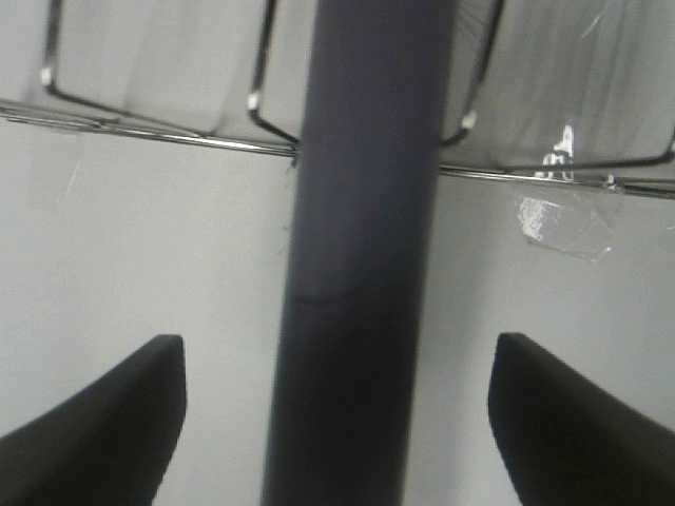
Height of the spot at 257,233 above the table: 0.0 centimeters
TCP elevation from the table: 9.1 centimeters
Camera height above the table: 20.4 centimeters
